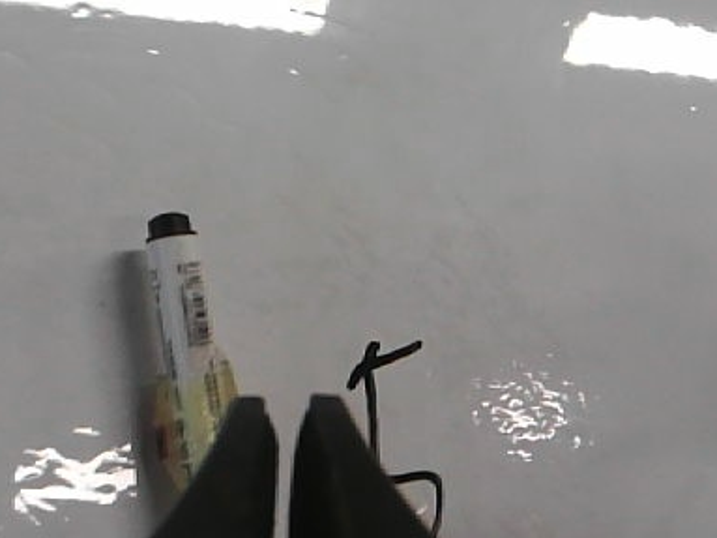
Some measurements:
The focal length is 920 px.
Query: What's the camera's distance to the surface at 2,177?
A: 0.267 metres
B: 0.146 metres
Result: A
Query: How far is the surface at 452,184 from where the picture was taken?
A: 0.364 metres
B: 0.605 metres
C: 0.219 metres
Result: A
Query: Depth reading at the surface at 379,372?
A: 0.335 metres
B: 0.187 metres
Result: A
Query: Could you estimate how far the surface at 571,51 is from the camera?
A: 0.654 metres
B: 1.672 metres
C: 0.409 metres
D: 1.046 metres
Result: C
